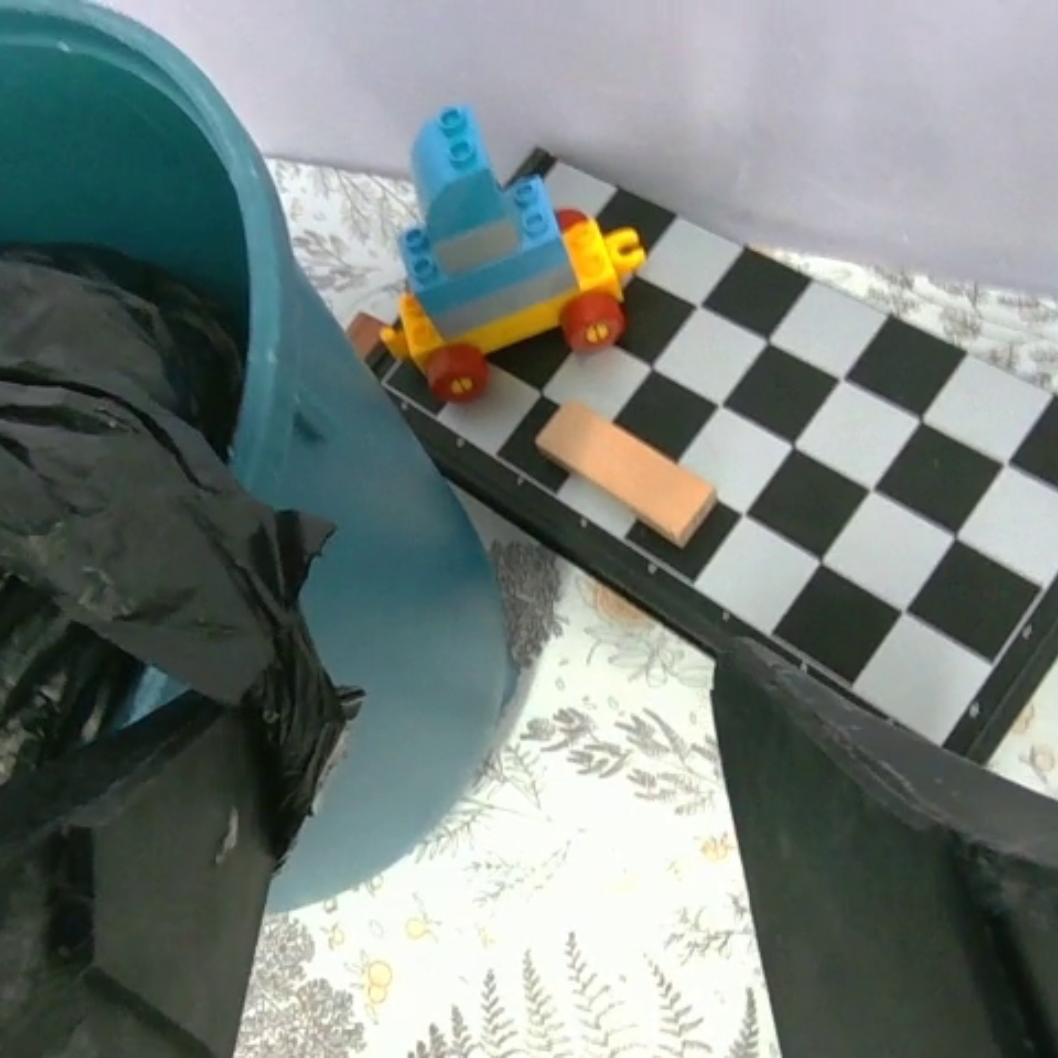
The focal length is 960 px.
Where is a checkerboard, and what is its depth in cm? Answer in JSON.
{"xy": [913, 538], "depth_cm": 36.4}
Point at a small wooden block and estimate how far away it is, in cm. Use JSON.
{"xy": [583, 441], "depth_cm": 39.8}
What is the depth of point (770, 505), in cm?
38.3
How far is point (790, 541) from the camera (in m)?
0.376
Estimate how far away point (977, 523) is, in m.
0.359
